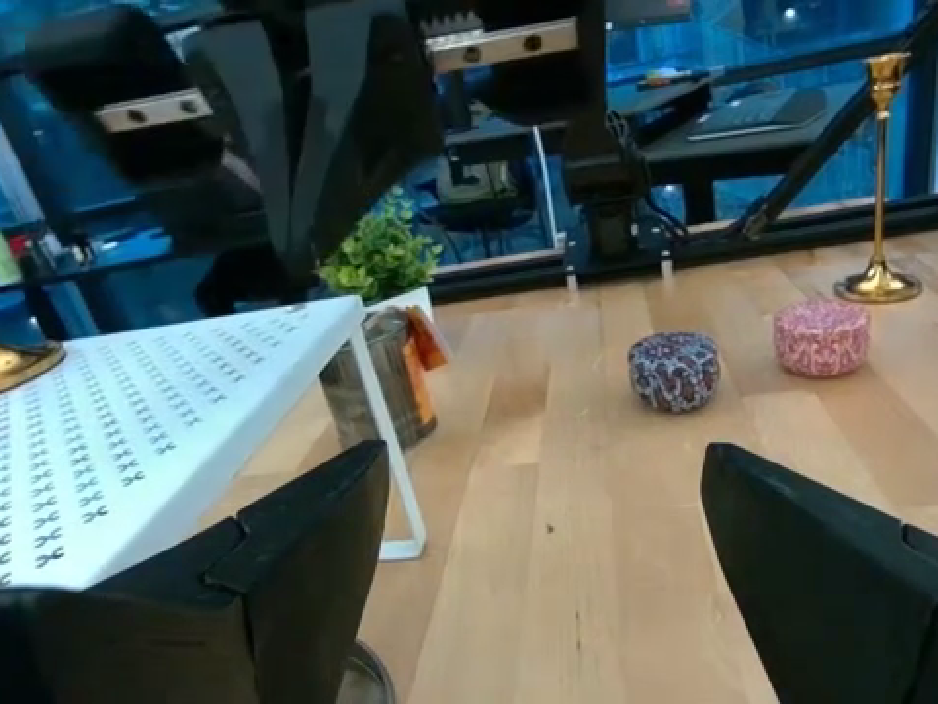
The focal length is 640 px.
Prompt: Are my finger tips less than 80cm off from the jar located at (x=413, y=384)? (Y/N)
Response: Y.

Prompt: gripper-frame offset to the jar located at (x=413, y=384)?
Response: 6.5cm to the left / 12.6cm down / 34.7cm forward.

